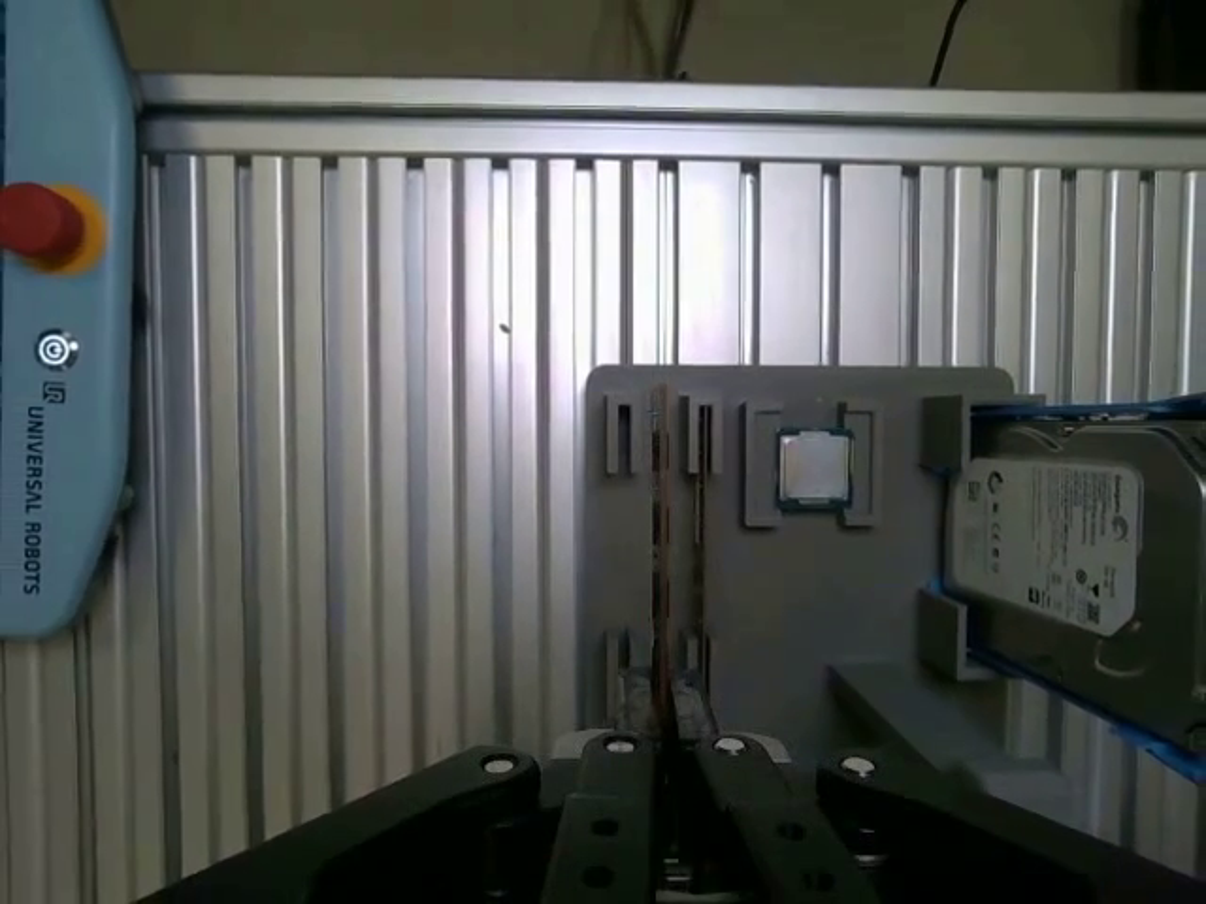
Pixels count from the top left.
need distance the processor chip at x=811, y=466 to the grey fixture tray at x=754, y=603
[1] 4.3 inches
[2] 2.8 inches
2
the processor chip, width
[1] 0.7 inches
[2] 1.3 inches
2
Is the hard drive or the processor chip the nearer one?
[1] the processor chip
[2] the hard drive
2
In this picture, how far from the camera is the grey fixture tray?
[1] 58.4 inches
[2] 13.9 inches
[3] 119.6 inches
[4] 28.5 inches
2
